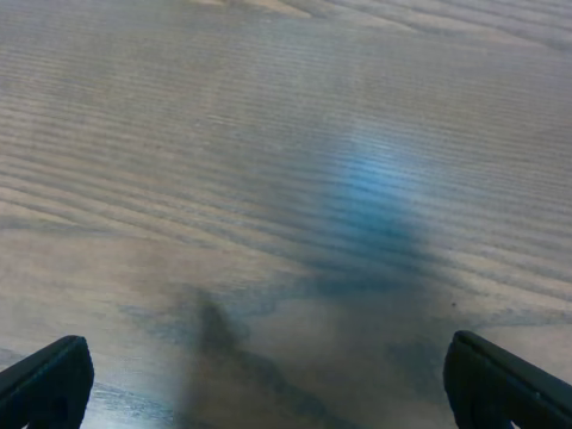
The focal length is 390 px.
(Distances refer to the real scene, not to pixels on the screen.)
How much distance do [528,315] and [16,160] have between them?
0.905ft

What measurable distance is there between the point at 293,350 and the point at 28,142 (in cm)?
18.7

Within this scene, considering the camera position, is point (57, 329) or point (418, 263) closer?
point (57, 329)

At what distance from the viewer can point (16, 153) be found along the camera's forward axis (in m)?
0.208

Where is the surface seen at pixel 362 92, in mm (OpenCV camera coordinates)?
(47, -75, 241)

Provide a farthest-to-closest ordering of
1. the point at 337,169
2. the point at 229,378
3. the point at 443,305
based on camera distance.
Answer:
the point at 337,169
the point at 443,305
the point at 229,378

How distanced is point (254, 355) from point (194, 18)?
22.4 centimetres

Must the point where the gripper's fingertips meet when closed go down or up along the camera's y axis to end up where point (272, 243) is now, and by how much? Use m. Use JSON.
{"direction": "up", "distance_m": 0.019}

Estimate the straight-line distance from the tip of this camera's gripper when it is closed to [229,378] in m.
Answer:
0.082

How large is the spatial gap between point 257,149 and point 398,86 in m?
0.100

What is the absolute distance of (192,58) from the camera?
0.807 feet

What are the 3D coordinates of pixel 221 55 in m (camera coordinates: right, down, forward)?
(-0.042, -0.103, 0.249)

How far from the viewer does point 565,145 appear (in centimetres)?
23.2

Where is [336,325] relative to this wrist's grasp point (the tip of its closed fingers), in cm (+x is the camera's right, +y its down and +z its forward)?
(3.0, 1.7, 8.4)

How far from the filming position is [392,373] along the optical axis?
171mm

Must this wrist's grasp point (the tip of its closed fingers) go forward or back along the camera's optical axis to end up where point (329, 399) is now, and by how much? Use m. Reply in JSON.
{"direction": "forward", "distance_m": 0.070}

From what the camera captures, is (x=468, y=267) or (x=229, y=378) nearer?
(x=229, y=378)

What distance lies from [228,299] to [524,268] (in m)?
0.146

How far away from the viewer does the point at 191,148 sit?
216mm

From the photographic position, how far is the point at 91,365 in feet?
0.316

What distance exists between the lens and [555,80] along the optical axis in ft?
0.834

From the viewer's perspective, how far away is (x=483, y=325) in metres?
0.183

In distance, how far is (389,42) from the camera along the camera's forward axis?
26.2cm

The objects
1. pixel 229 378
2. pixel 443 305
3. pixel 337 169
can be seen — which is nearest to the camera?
pixel 229 378

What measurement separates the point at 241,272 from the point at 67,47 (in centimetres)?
19.4

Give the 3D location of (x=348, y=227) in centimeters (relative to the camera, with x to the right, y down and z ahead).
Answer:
(3.2, 0.6, 20.1)
